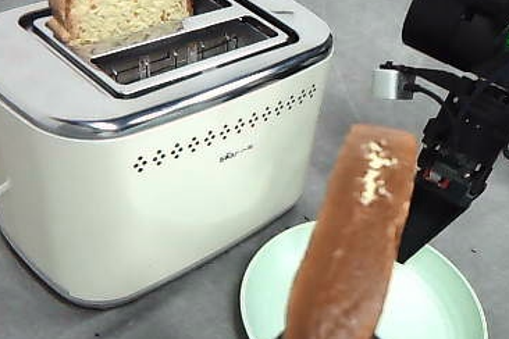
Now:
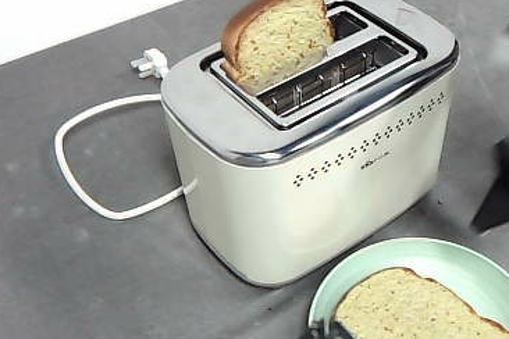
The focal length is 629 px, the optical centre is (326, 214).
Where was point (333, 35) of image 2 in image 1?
[190, 11]
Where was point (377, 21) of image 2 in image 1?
[242, 1]
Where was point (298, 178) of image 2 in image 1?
[140, 161]
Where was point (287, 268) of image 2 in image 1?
[121, 281]
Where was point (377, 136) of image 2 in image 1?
[240, 123]
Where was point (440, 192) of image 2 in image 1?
[306, 208]
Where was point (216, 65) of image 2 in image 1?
[40, 23]
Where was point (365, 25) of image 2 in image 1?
[228, 4]
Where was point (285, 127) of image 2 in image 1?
[126, 95]
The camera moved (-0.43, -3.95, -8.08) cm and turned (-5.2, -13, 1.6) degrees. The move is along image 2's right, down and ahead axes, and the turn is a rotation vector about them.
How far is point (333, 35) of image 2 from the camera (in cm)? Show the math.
Same point in image 1: (190, 11)
Lens distortion: small
With the camera's turn undone = (190, 11) rotated by (5.2, 13, -1.6) degrees = (326, -47)
Shift in y = -47 − 35 = -82 px
Pixels from centre = -47 − 214 = -261 px
Depth = (focal length × move down − pixels from centre × move ahead) ÷ shift = (629 × (-3.95) − (-261) × (-8.08)) ÷ (-82) = (-2484.55 − 2108.88) ÷ (-82) = -4593.43 ÷ (-82) = 56.0 cm
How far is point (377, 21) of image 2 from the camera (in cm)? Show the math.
Same point in image 1: (242, 1)
Lens distortion: small
With the camera's turn undone = (242, 1) rotated by (5.2, 13, -1.6) degrees = (378, -63)
Shift in y = -63 − 21 = -84 px
Pixels from centre = -63 − 214 = -277 px
Depth = (focal length × move down − pixels from centre × move ahead) ÷ shift = (629 × (-3.95) − (-277) × (-8.08)) ÷ (-84) = (-2484.55 − 2238.16) ÷ (-84) = -4722.71 ÷ (-84) = 56.2 cm
